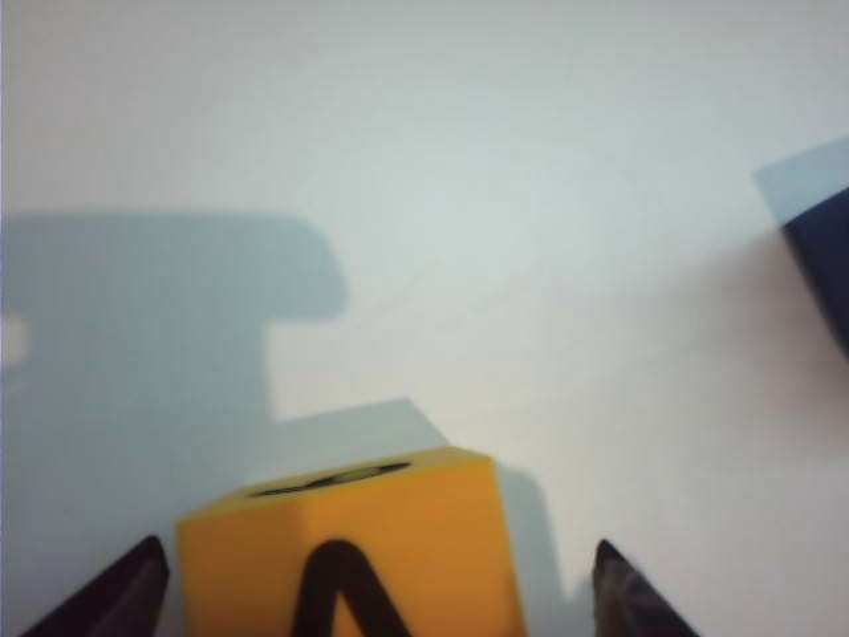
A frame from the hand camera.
- At what distance from the camera does the block at 388,547 appear? Measure in millimeters. Leave out the unit.
= 94
